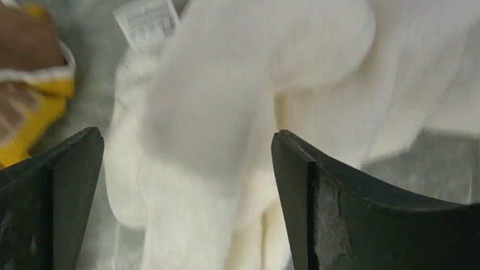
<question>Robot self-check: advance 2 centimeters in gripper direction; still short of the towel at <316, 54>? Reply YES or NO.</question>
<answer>YES</answer>
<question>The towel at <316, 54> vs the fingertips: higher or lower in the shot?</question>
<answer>Higher</answer>
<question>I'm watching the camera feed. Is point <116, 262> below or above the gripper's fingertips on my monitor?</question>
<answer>Below</answer>
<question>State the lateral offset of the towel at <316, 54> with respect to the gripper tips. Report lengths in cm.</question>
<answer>Right by 5.9 centimeters</answer>
